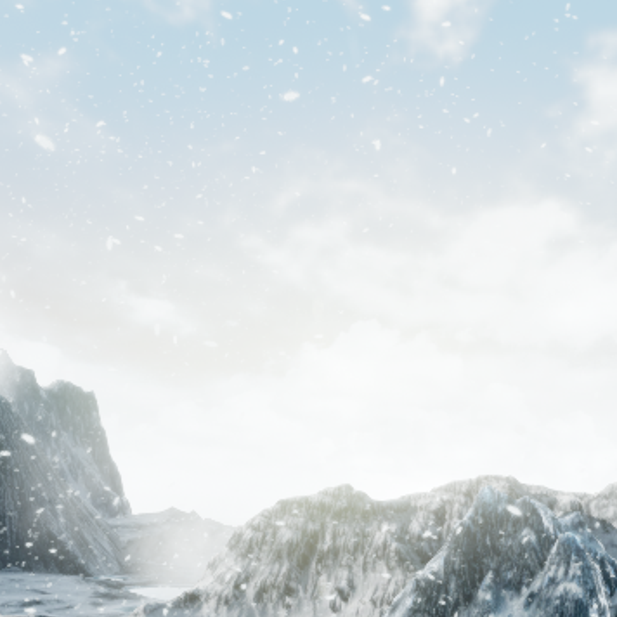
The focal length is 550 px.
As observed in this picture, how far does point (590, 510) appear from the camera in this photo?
18.5 metres

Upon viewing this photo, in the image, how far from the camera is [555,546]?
15.1 meters

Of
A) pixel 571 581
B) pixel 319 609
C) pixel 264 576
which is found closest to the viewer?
pixel 571 581

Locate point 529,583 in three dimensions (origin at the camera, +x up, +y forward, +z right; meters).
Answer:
(-8.06, 14.50, 6.43)

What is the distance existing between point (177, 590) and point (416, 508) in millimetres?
16619

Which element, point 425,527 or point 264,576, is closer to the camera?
point 264,576

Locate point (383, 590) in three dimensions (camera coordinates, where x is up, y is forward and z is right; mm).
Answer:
(-9386, 17162, 2542)

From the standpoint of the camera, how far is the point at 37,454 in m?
39.6

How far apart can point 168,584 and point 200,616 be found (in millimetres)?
16187

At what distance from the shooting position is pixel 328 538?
19.4 m

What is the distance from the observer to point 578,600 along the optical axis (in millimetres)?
12879

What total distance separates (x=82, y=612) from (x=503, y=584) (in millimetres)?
16417

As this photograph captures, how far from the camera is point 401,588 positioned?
17090 millimetres

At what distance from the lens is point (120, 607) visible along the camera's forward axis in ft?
77.6

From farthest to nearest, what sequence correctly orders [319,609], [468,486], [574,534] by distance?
1. [468,486]
2. [319,609]
3. [574,534]

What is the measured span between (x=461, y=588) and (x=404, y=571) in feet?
10.9

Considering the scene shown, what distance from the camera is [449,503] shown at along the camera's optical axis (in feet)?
68.7

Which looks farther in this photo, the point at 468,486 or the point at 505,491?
the point at 468,486

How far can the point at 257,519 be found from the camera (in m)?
20.6

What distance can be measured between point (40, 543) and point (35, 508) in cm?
237

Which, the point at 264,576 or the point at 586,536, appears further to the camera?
the point at 264,576

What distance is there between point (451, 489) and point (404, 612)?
319 inches

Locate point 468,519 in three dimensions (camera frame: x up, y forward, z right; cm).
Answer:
(-704, 1698, 533)
